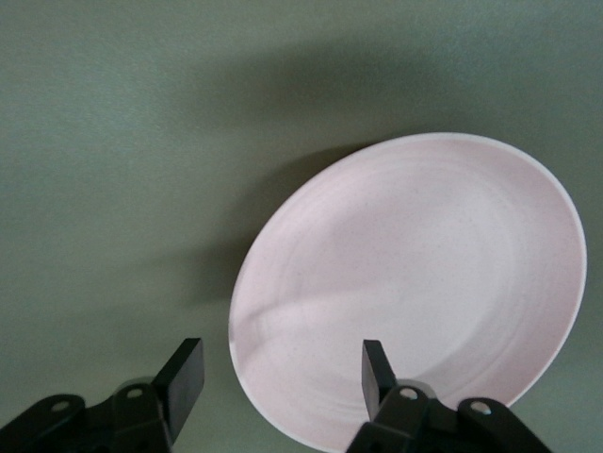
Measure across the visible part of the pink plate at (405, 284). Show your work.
Real size ≈ 18.6 cm
Opposite edges: (229, 333), (584, 237)
Apparent size = sqrt((584 - 229)^2 + (333 - 237)^2) = 368 px
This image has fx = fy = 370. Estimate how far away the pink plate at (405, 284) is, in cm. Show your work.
Depth = focal length * real size / apparent size = 370 * 18.6 / 368 = 18.7 cm
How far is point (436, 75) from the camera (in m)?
0.17
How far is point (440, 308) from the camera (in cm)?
21.2
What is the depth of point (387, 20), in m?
0.16
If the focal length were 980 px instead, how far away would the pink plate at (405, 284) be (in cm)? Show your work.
Depth = focal length * real size / apparent size = 980 * 18.6 / 368 = 49.5 cm
